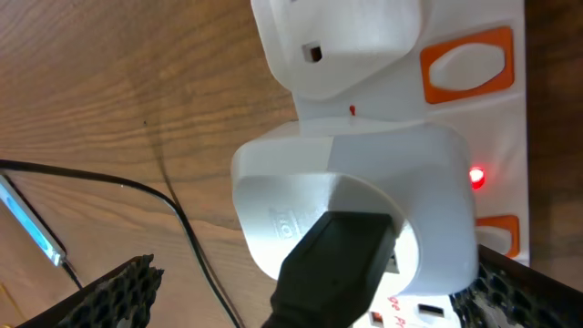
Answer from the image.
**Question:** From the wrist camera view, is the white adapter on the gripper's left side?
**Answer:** No

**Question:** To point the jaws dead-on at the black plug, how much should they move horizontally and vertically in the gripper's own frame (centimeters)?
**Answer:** 0.9 cm to the right; 3.3 cm up

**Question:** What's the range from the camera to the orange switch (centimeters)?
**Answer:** Around 7.7 cm

